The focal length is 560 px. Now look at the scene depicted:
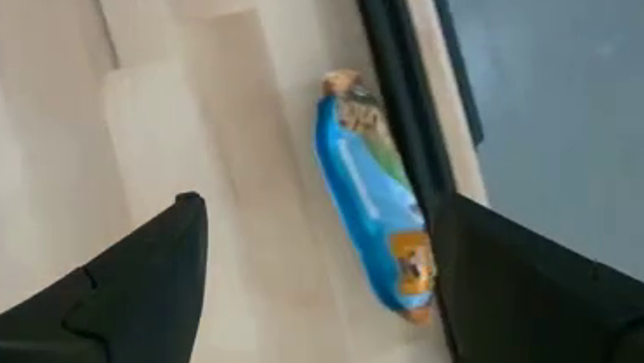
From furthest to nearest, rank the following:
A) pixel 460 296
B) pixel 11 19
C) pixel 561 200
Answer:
pixel 561 200
pixel 11 19
pixel 460 296

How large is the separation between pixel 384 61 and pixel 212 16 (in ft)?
0.294

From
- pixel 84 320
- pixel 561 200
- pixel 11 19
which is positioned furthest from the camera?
pixel 561 200

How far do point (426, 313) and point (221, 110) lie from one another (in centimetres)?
14.1

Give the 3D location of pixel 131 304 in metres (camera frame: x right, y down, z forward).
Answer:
(-0.022, 0.014, 0.065)

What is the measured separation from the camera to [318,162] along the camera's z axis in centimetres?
29.2

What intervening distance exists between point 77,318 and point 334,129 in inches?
8.64

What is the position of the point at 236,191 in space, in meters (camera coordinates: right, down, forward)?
(-0.043, 0.005, 0.284)

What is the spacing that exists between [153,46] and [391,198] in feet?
0.455

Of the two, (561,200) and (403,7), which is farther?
(561,200)

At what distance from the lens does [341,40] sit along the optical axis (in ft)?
0.959

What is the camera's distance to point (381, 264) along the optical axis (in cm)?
28.7

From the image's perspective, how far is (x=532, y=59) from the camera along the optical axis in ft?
3.994

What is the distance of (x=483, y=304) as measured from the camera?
0.302 ft

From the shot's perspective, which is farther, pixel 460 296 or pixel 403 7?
pixel 403 7

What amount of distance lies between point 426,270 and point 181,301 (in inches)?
8.20

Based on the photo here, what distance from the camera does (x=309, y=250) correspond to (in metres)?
0.294

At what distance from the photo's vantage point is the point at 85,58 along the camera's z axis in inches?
10.43

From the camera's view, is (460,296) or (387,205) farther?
(387,205)

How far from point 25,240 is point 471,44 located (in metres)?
1.076

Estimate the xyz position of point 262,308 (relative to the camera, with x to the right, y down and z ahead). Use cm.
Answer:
(-3.0, 6.3, 29.0)

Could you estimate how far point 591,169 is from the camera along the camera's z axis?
1.256 meters

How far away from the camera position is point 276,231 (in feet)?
0.951
